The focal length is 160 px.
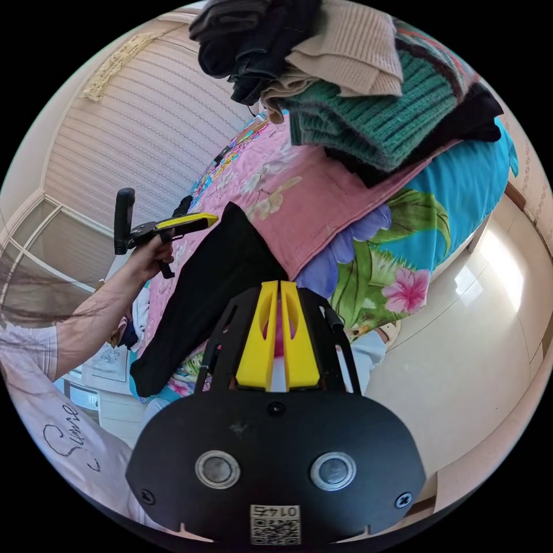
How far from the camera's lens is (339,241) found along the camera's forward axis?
16.6cm

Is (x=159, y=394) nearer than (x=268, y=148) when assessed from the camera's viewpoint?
No

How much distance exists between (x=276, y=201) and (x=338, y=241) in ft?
0.440

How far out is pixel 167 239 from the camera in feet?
0.765

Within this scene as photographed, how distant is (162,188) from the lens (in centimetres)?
158.4

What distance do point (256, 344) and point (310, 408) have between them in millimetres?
38

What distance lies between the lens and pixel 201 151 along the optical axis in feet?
4.714

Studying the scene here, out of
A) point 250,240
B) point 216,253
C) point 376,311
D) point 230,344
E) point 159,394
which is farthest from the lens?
point 159,394

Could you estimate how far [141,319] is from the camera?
0.796 m

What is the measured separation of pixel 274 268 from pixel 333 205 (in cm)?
10.7

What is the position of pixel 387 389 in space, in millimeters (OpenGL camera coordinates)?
(430, -413, -460)

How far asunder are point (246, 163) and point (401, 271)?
0.603 metres

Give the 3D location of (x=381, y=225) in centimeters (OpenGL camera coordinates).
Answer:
(10.9, 6.1, -14.5)

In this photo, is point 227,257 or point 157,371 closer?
point 227,257

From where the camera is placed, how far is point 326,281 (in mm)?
179

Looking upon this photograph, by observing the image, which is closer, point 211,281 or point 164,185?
point 211,281

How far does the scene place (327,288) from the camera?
18.1cm

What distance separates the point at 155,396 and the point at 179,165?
7.520 feet

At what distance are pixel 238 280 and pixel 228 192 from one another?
387 mm

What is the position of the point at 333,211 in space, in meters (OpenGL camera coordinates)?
(0.063, 0.082, -0.168)

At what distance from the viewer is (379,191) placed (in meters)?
0.140

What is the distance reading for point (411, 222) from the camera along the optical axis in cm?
13.0

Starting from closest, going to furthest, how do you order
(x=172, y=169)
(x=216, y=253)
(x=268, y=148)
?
(x=216, y=253)
(x=268, y=148)
(x=172, y=169)
